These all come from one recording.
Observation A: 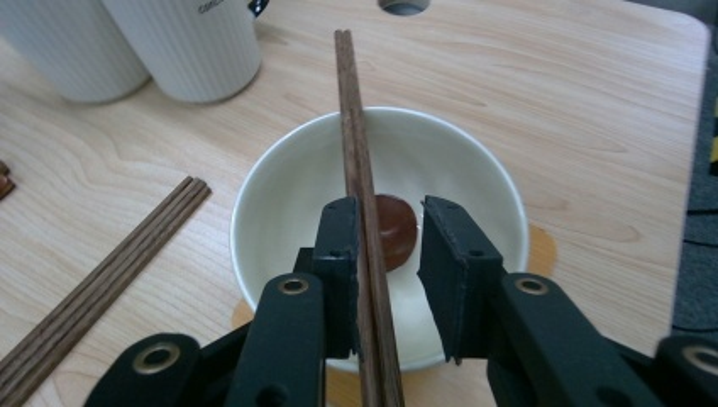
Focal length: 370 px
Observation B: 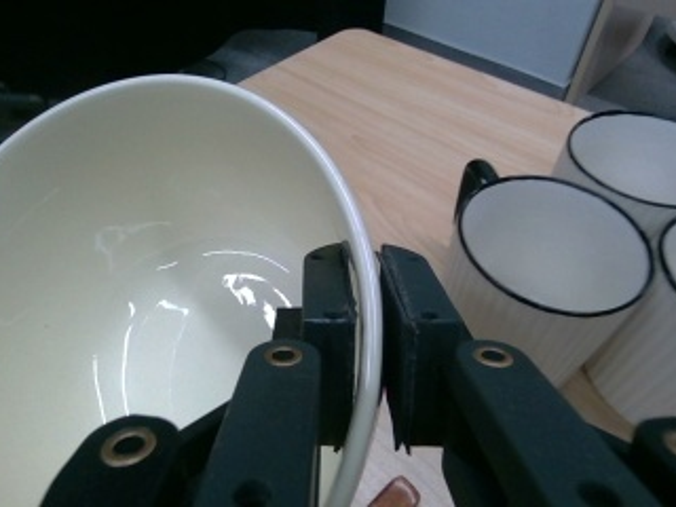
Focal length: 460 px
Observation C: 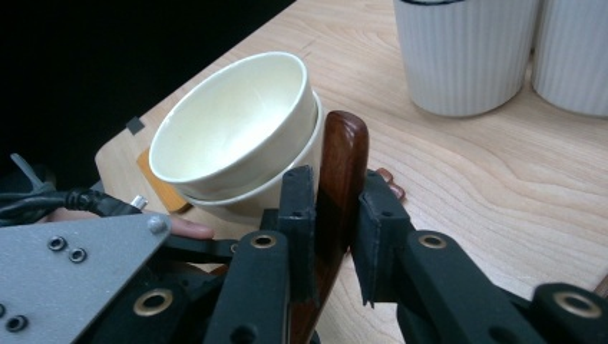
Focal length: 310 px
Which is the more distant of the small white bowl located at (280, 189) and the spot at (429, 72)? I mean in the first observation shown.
the spot at (429, 72)
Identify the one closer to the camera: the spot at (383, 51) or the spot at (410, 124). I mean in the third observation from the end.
the spot at (410, 124)
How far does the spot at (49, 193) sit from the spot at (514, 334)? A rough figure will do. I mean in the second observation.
roughly 7 in
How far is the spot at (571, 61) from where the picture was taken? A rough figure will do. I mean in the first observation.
roughly 12 in
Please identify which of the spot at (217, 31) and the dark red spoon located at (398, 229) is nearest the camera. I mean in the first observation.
the dark red spoon located at (398, 229)
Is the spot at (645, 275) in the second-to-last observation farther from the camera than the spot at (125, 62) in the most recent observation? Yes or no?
no
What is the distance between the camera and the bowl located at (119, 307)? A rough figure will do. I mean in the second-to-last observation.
roughly 5 in
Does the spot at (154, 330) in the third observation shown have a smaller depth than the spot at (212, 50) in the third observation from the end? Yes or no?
yes
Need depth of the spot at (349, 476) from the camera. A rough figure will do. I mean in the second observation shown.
roughly 3 in
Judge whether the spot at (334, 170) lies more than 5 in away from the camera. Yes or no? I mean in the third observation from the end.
yes
